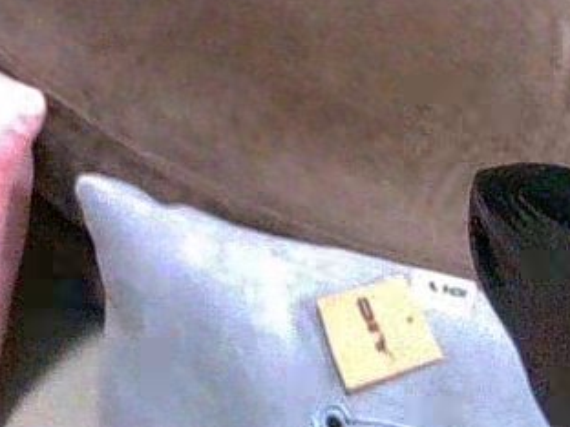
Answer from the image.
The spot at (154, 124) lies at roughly 42.7 centimeters from the camera.
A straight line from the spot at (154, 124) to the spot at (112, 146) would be 2.9 centimeters long.
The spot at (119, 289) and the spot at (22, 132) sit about 12.1 centimeters from each other.
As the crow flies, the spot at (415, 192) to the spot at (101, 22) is 21.9 centimeters.
